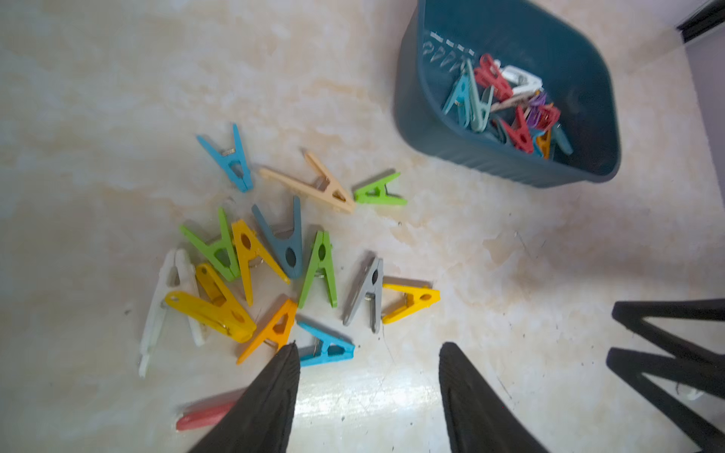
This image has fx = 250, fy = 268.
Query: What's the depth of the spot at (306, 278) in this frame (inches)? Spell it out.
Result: eight inches
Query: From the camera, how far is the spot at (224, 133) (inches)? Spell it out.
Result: eight inches
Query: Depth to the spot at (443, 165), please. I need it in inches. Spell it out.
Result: ten inches
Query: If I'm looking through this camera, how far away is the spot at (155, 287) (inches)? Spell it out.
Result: seven inches
